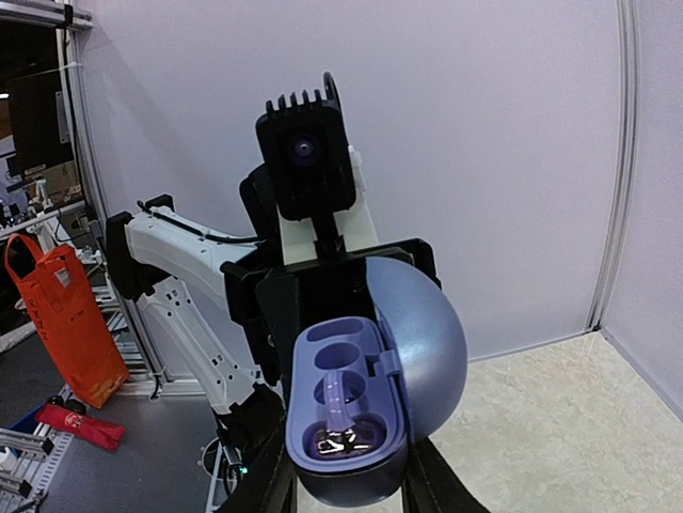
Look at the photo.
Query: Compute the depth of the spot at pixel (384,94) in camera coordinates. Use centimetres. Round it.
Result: 53
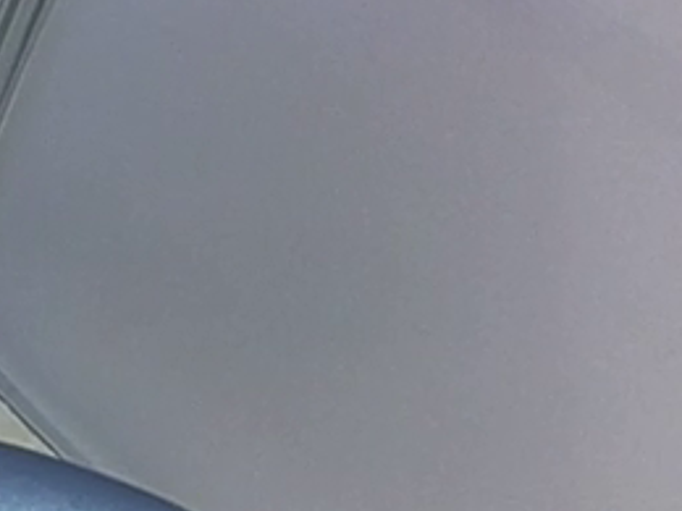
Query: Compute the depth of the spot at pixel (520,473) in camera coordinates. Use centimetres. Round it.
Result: 60
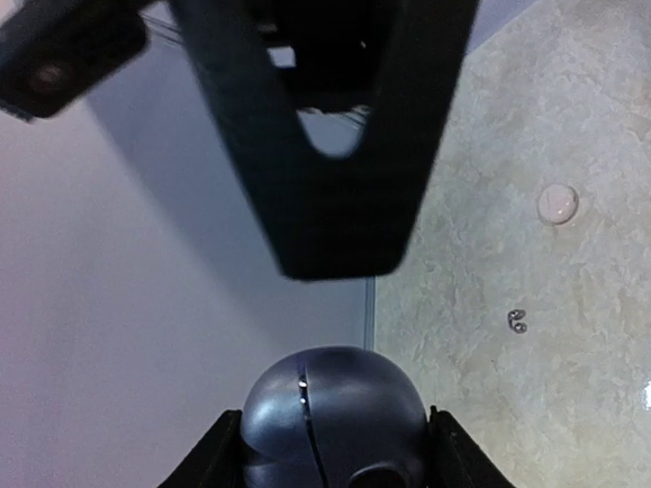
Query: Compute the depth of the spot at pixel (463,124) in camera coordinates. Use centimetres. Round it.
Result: 60
